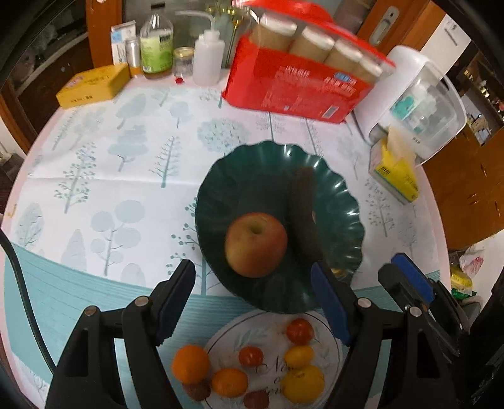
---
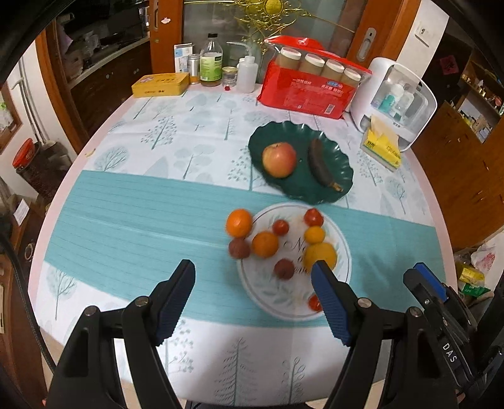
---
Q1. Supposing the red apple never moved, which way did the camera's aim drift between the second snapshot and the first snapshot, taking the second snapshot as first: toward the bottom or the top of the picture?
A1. the top

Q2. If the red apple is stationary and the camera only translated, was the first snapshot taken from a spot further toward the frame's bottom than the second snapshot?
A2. no

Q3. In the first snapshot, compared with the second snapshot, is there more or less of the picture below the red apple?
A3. less

